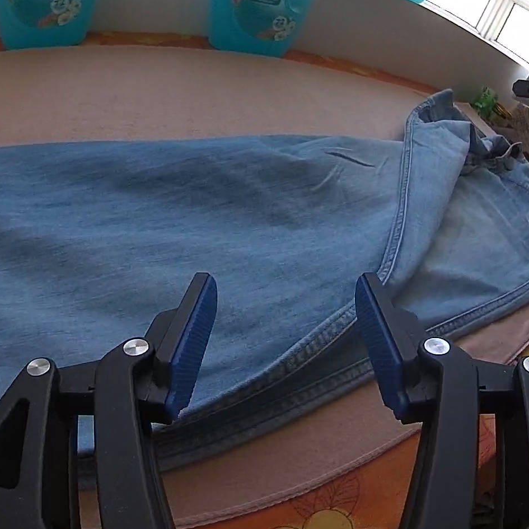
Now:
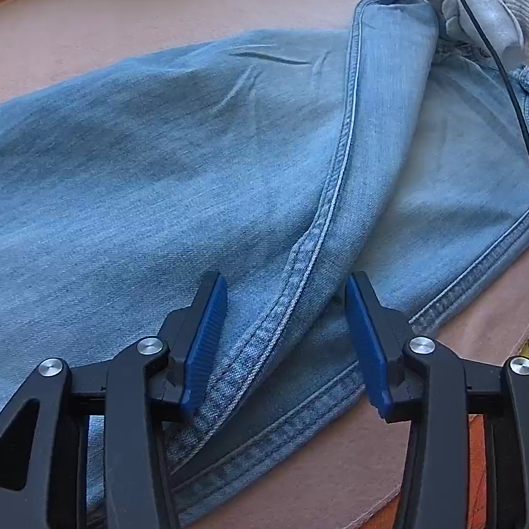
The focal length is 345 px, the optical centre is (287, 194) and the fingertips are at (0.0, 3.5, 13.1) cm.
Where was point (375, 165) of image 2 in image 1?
[416, 244]
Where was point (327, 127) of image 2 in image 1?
[382, 212]
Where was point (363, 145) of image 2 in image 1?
[410, 231]
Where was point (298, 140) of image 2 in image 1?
[363, 218]
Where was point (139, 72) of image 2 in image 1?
[269, 152]
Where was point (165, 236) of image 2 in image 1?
[283, 255]
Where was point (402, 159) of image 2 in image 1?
[430, 243]
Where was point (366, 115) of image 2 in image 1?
[413, 210]
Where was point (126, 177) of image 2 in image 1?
[255, 219]
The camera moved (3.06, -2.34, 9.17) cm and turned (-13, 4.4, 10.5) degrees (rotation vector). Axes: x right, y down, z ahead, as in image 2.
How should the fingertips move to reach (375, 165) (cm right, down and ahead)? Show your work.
Match in image 1: (416, 244)
Lens distortion: too large to triangulate
Depth ≈ 16.3 cm
Right of the camera = (x − centre x) × depth / focal length = (375 − 287) × 16.3 / 345 = 4.2 cm
Down from the camera = (y − centre y) × depth / focal length = (165 − 194) × 16.3 / 345 = -1.4 cm
From the fingertips = (right, down, depth) − fingertips = (4.2, -1.4, 16.3) − (0.0, 3.5, 13.1) = (4.2, -4.9, 3.2) cm
If I closed now, would that point be between the fingertips? no
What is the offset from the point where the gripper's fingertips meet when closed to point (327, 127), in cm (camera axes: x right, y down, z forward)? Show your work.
Match in image 1: (382, 212)
Lens distortion: too large to triangulate
Depth ≈ 18.3 cm
Right of the camera = (x − centre x) × depth / focal length = (327 − 287) × 18.3 / 345 = 2.1 cm
Down from the camera = (y − centre y) × depth / focal length = (127 − 194) × 18.3 / 345 = -3.6 cm
From the fingertips = (right, down, depth) − fingertips = (2.1, -3.6, 18.3) − (0.0, 3.5, 13.1) = (2.1, -7.1, 5.2) cm
If I closed now, would that point be between the fingertips? no
